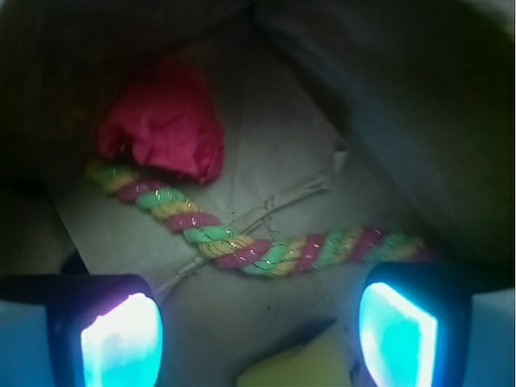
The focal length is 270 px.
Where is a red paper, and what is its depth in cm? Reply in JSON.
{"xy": [164, 129], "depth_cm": 10.8}
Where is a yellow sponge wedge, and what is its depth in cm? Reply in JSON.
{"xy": [298, 363], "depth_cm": 12.4}
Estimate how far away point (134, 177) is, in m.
0.14
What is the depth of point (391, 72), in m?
0.11
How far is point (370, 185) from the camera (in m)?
0.15
